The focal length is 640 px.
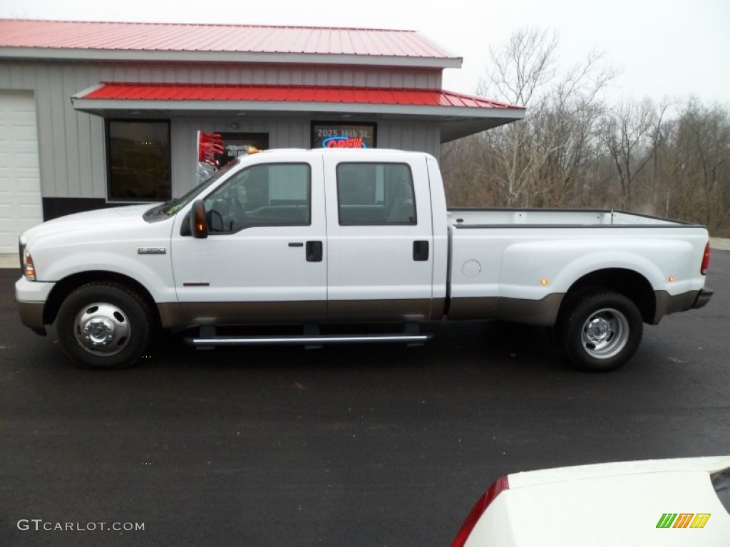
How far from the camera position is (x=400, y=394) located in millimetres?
5453

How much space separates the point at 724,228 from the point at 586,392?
1464 inches

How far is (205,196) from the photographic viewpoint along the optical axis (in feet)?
18.5

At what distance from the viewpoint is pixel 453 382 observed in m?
5.77

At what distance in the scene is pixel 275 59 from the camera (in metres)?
12.0

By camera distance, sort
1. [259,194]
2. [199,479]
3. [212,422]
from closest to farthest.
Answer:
1. [199,479]
2. [212,422]
3. [259,194]

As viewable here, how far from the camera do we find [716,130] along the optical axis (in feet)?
132

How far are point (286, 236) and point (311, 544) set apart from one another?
301 cm

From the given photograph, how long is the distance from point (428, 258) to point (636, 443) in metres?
2.29

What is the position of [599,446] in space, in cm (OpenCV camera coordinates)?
(162, 120, 445)

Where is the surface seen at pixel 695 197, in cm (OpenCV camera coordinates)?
(1984, -456, 3866)

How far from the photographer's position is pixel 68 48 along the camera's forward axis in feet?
38.9

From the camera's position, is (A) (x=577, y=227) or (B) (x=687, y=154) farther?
(B) (x=687, y=154)

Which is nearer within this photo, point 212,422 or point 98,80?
point 212,422

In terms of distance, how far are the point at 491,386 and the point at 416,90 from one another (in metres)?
8.09

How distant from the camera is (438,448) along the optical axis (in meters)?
4.39

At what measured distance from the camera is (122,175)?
41.9 ft

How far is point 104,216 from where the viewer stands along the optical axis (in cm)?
599

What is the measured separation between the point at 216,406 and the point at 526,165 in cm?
2636

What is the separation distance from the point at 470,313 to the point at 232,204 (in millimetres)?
2404

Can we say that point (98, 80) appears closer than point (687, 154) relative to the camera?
Yes

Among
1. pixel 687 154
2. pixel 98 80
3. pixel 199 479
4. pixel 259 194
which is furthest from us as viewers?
pixel 687 154

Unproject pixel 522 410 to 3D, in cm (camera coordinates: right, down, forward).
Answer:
(125, 109, 513)
